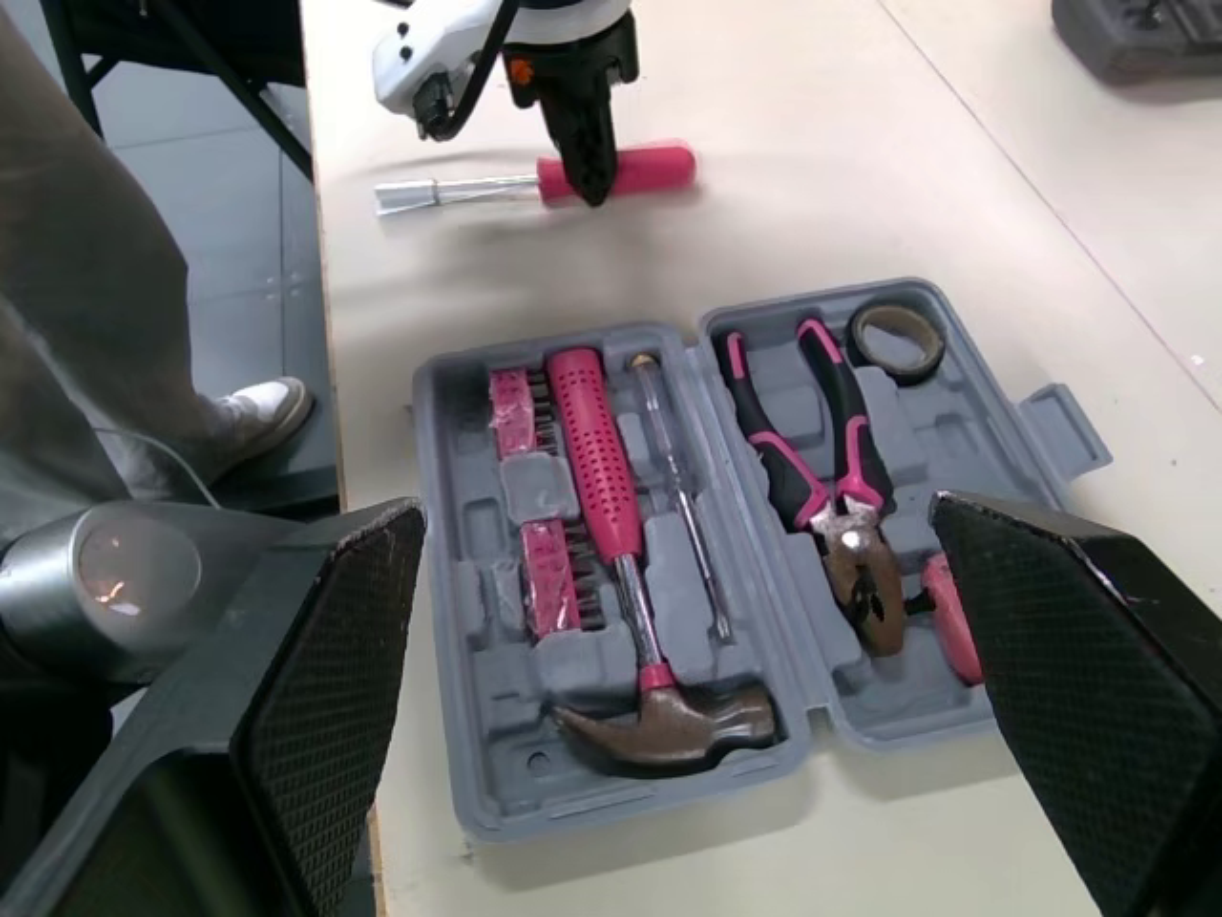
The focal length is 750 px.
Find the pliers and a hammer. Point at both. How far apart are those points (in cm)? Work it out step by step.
Pliers: at (842, 514), depth ≈ 29.7 cm
Hammer: at (680, 734), depth ≈ 25.1 cm
Offset across the image ≈ 9.9 cm
Depth offset = 29.7 − 25.1 = 4.6 cm
Straight-line distance = √(offset across the image² + depth offset²) = √(9.9² + 4.6²) = 10.9 cm
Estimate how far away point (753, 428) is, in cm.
31.5
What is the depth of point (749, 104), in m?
0.455
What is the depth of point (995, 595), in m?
0.087
